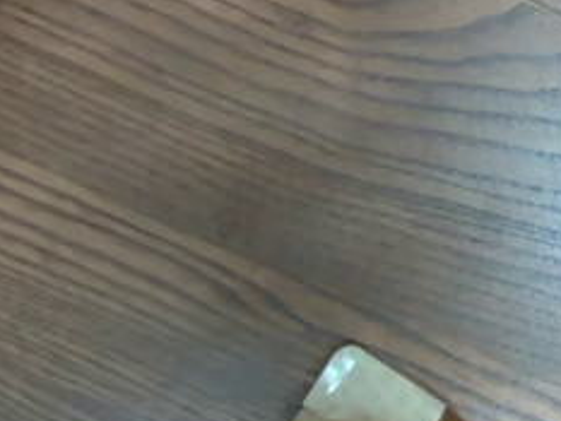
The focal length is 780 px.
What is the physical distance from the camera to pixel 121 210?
11.34 inches

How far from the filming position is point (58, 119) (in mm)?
290

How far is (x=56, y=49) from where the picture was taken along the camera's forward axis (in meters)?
0.29

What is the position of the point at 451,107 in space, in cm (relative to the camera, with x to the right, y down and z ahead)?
(6.0, -3.6, 26.6)

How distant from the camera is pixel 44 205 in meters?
0.29

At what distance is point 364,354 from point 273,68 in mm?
105

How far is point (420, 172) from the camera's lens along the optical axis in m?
0.27

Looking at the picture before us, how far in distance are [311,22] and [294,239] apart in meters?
0.08

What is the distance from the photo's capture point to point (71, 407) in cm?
29.7

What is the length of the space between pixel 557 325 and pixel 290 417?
0.10 meters

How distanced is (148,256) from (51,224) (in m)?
0.04

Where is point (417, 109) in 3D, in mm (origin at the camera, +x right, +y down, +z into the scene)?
(48, -35, 268)

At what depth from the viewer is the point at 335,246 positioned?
0.28 metres

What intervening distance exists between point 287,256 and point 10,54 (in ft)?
0.40

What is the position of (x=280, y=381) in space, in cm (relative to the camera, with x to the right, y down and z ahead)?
(0.1, 6.1, 28.2)

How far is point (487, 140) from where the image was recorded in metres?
0.27

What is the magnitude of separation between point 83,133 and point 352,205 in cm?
9.9

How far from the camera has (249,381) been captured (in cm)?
28.4
